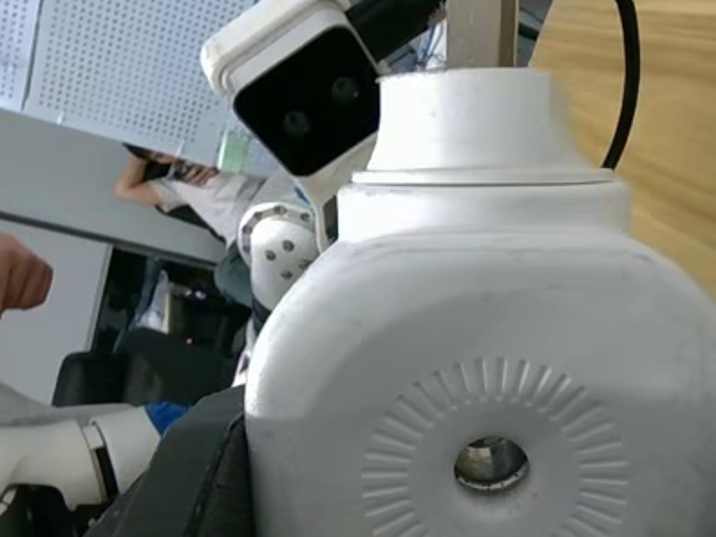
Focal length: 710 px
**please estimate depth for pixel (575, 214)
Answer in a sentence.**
Pixel (575, 214) appears at a camera distance of 0.078 m.

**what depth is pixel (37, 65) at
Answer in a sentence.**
From where the picture was taken, pixel (37, 65) is about 1.292 m away.

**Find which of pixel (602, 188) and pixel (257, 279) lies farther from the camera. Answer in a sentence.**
As for pixel (602, 188) and pixel (257, 279), the farther away is pixel (257, 279).

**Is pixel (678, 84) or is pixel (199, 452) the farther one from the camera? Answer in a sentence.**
In this photo, of pixel (678, 84) and pixel (199, 452), the more distant one is pixel (678, 84).

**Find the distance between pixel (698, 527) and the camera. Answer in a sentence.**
Seen from the camera, pixel (698, 527) lies at a depth of 0.074 m.

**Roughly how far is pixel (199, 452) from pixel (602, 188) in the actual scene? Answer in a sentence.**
The actual distance between pixel (199, 452) and pixel (602, 188) is close to 0.054 m.

